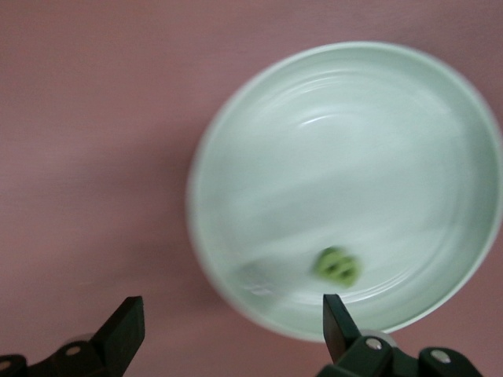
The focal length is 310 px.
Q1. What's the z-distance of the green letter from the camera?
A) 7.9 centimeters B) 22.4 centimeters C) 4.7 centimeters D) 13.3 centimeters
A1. B

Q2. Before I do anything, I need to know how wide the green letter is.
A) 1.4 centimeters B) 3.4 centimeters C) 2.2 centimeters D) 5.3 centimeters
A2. B

